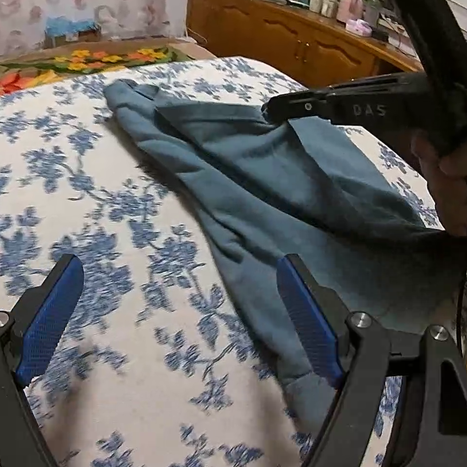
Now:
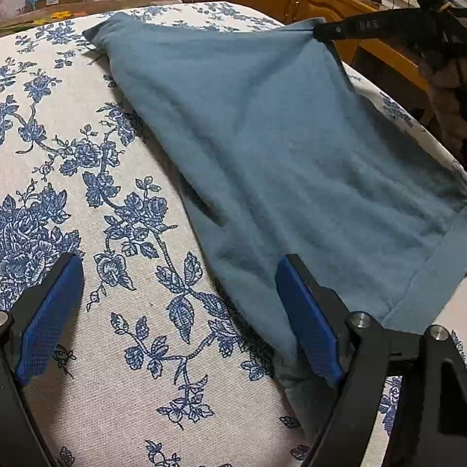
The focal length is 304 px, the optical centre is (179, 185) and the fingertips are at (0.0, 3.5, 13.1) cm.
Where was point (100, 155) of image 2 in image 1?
[141, 206]
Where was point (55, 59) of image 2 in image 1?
[93, 114]
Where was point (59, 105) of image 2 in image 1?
[102, 159]
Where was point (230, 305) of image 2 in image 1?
[246, 322]
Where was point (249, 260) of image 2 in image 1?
[261, 286]
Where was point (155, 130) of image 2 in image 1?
[187, 187]
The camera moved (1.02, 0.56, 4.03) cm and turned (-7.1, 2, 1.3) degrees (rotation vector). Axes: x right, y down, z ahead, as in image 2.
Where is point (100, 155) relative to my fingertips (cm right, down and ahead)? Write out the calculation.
Same point in image 1: (141, 206)
Lens distortion: too large to triangulate
Depth ~ 15.6 cm
Right of the camera ~ -4.2 cm
Down from the camera ~ -1.5 cm
From the fingertips = (right, down, depth) - fingertips = (-4.2, -1.5, 15.6) - (0.0, 3.5, 13.1) = (-4.2, -5.0, 2.5) cm
Is that point where the fingertips would close? no
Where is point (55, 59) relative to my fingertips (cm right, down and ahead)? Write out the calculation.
Same point in image 1: (93, 114)
Lens distortion: too large to triangulate
Depth ~ 22.4 cm
Right of the camera ~ -10.5 cm
Down from the camera ~ -10.5 cm
From the fingertips = (right, down, depth) - fingertips = (-10.5, -10.5, 22.4) - (0.0, 3.5, 13.1) = (-10.5, -14.0, 9.3) cm
Is that point where the fingertips would close? no
